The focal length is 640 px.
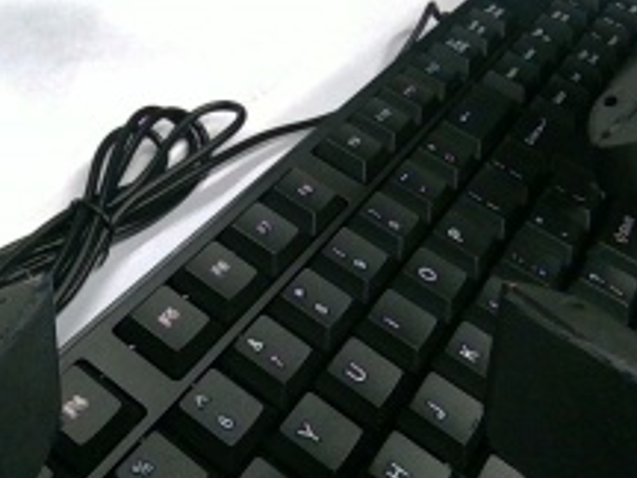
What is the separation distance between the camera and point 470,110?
225mm

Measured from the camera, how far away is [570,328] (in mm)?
87

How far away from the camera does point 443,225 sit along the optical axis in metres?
0.185

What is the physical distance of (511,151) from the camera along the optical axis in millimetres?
216

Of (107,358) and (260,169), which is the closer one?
(107,358)

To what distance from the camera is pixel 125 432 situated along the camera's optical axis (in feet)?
0.406

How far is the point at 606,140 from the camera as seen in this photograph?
167mm

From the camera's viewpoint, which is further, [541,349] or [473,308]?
[473,308]

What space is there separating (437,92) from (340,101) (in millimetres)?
36

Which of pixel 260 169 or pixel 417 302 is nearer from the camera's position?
pixel 417 302

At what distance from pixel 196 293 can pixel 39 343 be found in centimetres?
6.4

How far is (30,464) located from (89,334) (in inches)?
2.10

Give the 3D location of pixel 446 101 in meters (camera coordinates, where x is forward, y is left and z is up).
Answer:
(0.233, -0.043, 0.047)

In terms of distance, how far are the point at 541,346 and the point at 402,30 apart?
0.735 ft

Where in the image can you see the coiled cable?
(145,172)

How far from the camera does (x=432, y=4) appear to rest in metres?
0.285

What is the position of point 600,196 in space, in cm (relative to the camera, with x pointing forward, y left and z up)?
(21.3, -8.5, 1.3)

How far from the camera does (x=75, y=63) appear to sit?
0.760ft
